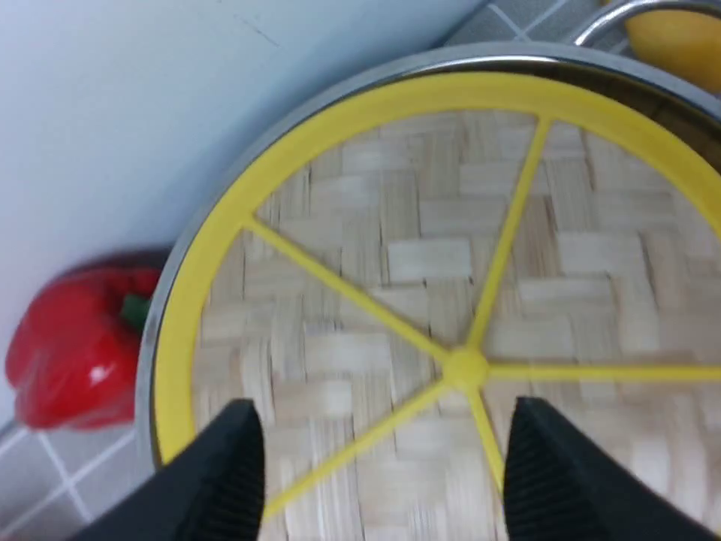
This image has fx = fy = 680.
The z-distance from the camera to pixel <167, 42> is 24.1 cm.
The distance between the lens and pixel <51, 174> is 25.3 cm.
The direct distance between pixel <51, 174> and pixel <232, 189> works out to 6.8 cm.
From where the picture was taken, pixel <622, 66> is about 25.3 cm away.
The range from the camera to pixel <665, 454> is 19.3 cm.
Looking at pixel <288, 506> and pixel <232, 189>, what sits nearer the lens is pixel <288, 506>.
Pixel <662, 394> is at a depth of 19.5 cm.
